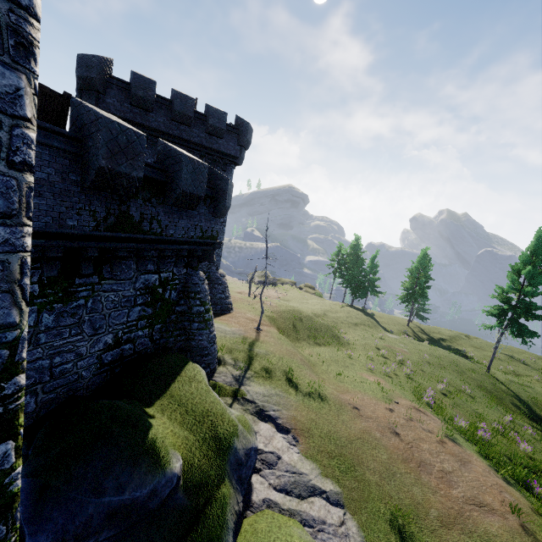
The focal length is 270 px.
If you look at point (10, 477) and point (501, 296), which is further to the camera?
point (501, 296)

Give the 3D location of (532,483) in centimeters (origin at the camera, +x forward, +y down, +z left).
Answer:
(1220, 955, -1176)

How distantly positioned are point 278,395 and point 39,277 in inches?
423

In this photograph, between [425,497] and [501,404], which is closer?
[425,497]

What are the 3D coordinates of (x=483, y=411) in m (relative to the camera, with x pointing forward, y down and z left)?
(19.41, 10.04, -15.25)

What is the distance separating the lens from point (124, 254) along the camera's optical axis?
922cm

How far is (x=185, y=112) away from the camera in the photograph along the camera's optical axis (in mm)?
18625

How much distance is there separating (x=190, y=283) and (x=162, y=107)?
13238mm

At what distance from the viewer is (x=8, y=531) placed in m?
3.15

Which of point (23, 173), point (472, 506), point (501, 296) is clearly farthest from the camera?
point (501, 296)

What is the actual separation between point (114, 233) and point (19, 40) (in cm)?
679

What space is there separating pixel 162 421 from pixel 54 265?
578cm

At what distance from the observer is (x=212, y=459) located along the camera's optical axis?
837cm

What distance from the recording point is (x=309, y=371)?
55.5 feet

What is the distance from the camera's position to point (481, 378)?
26516 millimetres

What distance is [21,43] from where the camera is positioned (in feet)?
7.86

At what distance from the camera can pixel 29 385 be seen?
7750mm

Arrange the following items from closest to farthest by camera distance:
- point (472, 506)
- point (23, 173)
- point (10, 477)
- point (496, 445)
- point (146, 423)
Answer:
point (23, 173) < point (10, 477) < point (146, 423) < point (472, 506) < point (496, 445)

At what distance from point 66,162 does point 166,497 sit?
916 cm

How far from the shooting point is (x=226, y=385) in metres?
12.9

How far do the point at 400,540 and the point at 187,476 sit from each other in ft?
22.7

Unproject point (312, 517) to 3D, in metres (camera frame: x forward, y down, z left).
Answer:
(8.62, 7.85, -1.33)

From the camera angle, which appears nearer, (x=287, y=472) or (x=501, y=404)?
(x=287, y=472)
